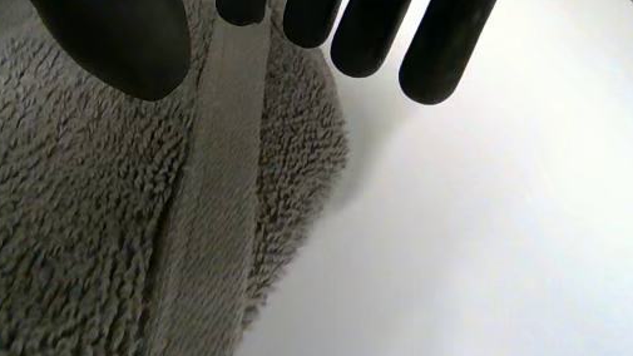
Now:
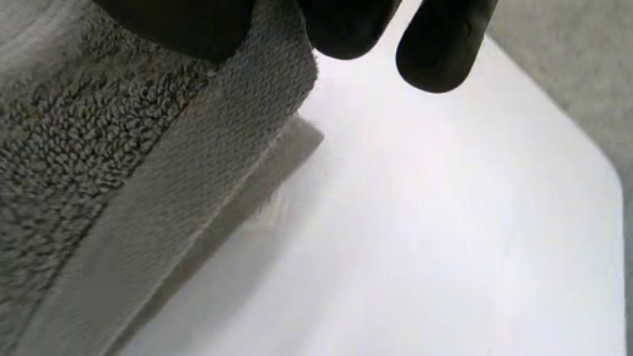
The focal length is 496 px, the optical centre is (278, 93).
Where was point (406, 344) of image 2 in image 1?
out of view
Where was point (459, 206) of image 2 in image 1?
out of view
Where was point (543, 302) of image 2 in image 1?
out of view
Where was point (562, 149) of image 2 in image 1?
out of view
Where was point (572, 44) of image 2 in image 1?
out of view
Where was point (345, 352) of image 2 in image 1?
out of view
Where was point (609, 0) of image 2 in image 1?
out of view
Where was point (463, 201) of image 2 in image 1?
out of view
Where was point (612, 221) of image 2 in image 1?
out of view
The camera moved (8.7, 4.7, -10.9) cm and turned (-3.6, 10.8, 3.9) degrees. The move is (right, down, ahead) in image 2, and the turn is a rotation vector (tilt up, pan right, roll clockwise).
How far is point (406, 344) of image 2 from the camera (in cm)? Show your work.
Same point in image 1: out of view, so can't triangulate
Depth ≈ 26.3 cm
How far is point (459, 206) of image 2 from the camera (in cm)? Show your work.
Same point in image 1: out of view, so can't triangulate
Depth ≈ 36.1 cm
